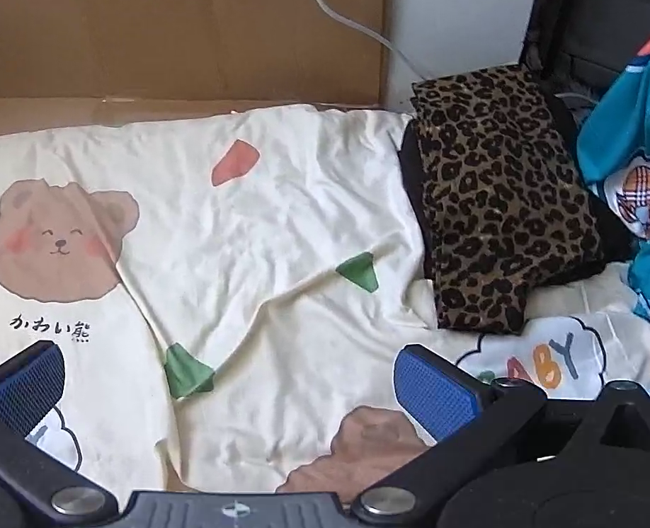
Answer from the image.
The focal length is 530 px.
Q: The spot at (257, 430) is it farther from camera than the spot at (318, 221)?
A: nope
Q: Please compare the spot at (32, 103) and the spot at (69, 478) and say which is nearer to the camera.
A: spot at (69, 478)
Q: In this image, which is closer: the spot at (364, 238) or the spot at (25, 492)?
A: spot at (25, 492)
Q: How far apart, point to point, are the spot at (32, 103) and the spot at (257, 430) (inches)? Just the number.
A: 26.6
